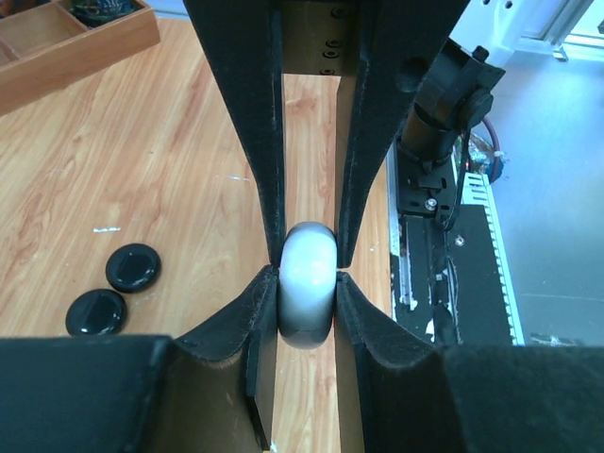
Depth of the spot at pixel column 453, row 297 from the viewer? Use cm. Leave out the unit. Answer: 36.8
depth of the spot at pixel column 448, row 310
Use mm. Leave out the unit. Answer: 361
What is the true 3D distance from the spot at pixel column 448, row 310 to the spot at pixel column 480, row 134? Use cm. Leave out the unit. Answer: 26.4
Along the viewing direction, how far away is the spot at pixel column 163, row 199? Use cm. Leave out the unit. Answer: 39.9
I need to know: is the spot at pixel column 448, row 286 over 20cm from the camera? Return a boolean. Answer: True
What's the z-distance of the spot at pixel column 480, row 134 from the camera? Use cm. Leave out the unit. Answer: 49.4
